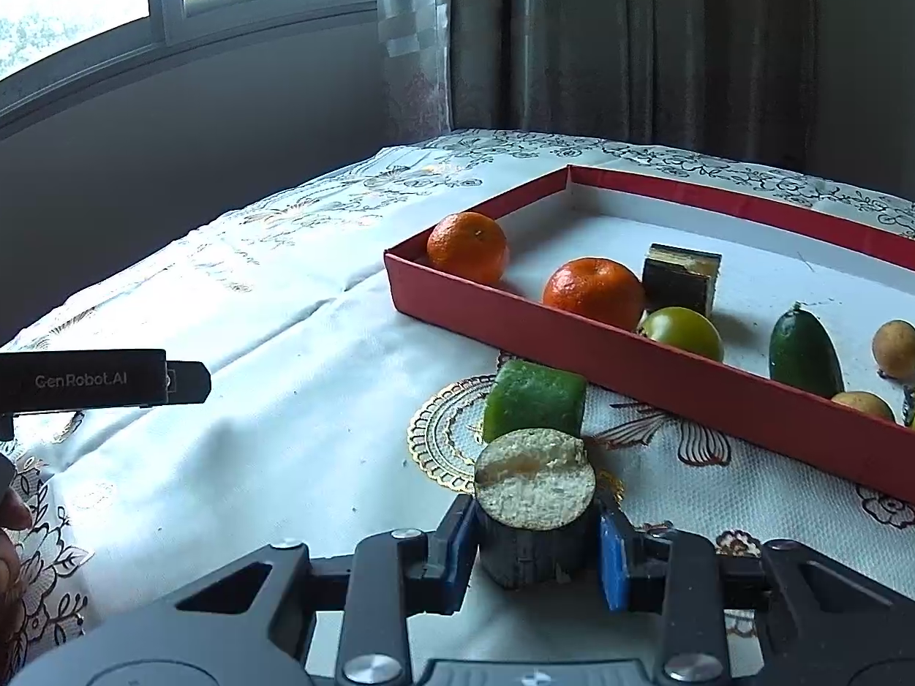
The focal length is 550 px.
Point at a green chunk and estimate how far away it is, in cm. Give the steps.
Location: (536, 399)
Edges: (486, 398), (583, 411)
Span in pixels = √((583 - 486)² + (411 - 398)²) = 98 px
Real span ≈ 3.4 cm
Depth = focal length × real span / span in pixels = 550 × 3.4 / 98 = 19.1 cm
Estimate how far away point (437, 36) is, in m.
0.66
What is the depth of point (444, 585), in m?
0.09
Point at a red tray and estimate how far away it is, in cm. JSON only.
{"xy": [715, 396], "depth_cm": 19.1}
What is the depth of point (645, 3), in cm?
72.5
